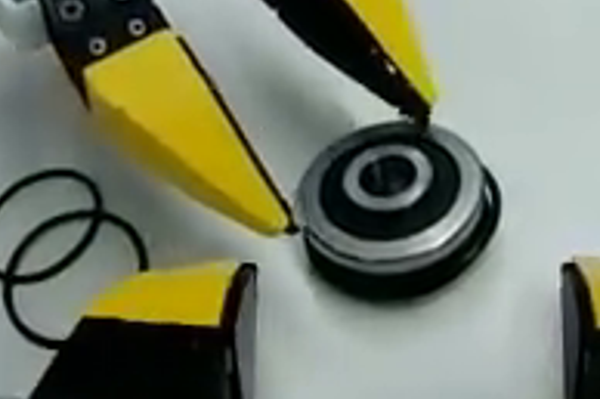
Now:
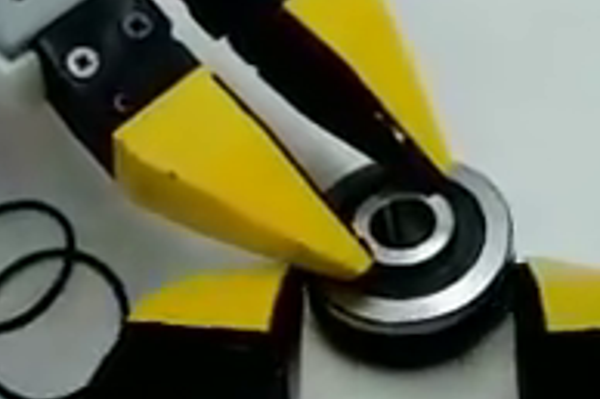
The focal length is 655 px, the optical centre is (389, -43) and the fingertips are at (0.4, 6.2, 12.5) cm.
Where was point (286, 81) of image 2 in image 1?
[299, 22]
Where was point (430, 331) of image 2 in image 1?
[406, 269]
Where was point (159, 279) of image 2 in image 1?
[175, 235]
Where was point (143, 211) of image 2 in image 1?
[147, 172]
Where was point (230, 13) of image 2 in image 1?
out of view
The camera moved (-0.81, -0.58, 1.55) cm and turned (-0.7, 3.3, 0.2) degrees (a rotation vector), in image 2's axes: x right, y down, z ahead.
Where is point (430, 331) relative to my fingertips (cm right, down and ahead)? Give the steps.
Match in image 1: (406, 269)
Lens distortion: too large to triangulate
Depth by eye ≈ 10.4 cm
Right of the camera ≈ 0.7 cm
Down from the camera ≈ 6.7 cm
From the fingertips = (right, down, depth) − fingertips = (0.7, 6.7, 10.4) − (0.4, 6.2, 12.5) = (0.3, 0.5, -2.1) cm
Between the fingers? yes
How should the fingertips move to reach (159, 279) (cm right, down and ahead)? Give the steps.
Match in image 1: (175, 235)
Lens distortion: too large to triangulate
Depth by eye ≈ 13.2 cm
Right of the camera ≈ -5.3 cm
Down from the camera ≈ 7.5 cm
From the fingertips = (right, down, depth) − fingertips = (-5.3, 7.5, 13.2) − (0.4, 6.2, 12.5) = (-5.7, 1.3, 0.7) cm
Between the fingers? no
